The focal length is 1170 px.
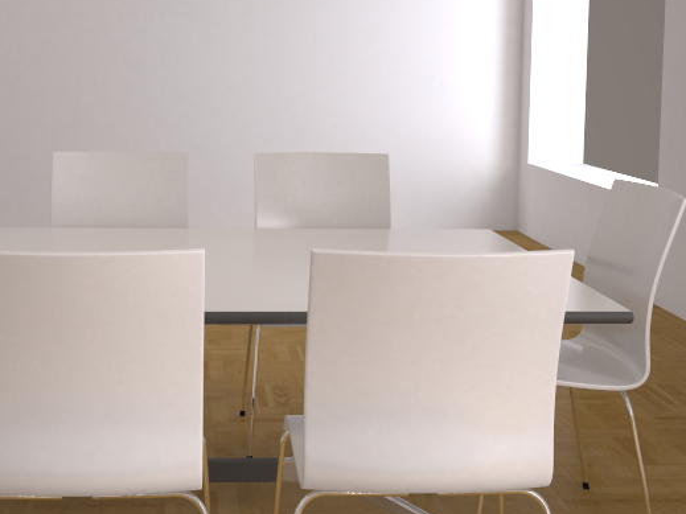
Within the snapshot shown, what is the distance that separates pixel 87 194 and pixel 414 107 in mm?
4841

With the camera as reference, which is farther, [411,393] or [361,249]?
[361,249]

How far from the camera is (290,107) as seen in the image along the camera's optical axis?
8.42 metres

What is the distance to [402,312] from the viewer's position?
2.12m

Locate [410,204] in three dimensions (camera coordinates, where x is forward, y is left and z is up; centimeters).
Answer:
(867, -49, 39)

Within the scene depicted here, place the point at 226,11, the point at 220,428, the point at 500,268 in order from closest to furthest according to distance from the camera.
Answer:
the point at 500,268 < the point at 220,428 < the point at 226,11

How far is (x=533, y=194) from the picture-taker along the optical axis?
8.37m

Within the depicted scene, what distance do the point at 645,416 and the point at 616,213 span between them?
122cm

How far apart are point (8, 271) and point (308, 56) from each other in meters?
6.56

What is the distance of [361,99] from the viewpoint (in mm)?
8484

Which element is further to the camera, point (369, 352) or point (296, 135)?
point (296, 135)

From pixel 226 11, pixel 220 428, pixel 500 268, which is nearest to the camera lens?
pixel 500 268

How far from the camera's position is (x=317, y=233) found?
3629mm

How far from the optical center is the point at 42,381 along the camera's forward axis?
210 cm

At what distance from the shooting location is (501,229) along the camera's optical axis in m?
8.79

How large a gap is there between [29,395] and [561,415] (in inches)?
102

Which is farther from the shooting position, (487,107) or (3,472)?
(487,107)

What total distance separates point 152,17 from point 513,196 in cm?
294

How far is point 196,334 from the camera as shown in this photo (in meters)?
2.13

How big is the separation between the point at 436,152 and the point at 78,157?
490 centimetres

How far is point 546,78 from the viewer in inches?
331

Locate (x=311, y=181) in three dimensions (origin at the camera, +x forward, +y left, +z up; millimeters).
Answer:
(4107, 112, 265)

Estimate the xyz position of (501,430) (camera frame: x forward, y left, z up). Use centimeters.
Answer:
(224, -29, -32)
